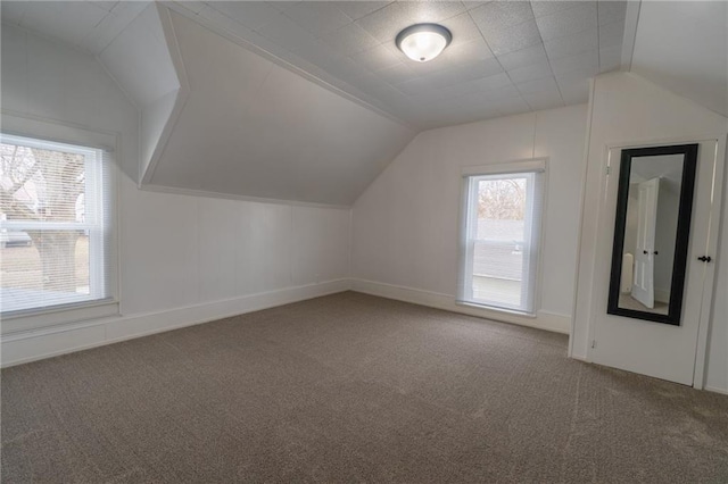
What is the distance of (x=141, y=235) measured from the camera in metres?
3.31

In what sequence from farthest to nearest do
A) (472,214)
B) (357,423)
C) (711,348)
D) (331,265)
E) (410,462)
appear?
(331,265)
(472,214)
(711,348)
(357,423)
(410,462)

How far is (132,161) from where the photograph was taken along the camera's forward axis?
320cm

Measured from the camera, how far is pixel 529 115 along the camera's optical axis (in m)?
3.98

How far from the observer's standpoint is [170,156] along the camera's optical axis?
3168mm

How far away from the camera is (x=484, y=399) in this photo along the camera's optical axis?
7.64 ft

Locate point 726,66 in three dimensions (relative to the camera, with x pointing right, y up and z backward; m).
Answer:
(2.26, 1.10, -2.00)

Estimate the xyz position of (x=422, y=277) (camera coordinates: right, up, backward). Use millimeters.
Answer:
(911, -557, -4992)

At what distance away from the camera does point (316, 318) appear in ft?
13.5

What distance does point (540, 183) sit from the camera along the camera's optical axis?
395 centimetres

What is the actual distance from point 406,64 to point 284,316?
3191 mm

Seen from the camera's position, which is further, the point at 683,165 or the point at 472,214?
the point at 472,214

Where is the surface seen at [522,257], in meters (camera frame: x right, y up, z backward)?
(2.05, -0.20, -4.14)

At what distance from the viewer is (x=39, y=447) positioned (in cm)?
173

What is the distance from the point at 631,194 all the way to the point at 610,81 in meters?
1.05

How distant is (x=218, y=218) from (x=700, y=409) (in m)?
4.76

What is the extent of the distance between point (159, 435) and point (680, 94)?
4.45m

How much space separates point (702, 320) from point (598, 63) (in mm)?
2281

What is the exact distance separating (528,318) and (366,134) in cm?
317

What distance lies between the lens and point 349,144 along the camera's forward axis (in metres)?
4.36

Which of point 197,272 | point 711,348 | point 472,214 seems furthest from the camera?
point 472,214

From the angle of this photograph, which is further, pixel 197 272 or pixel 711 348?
pixel 197 272

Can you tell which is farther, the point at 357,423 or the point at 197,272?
the point at 197,272
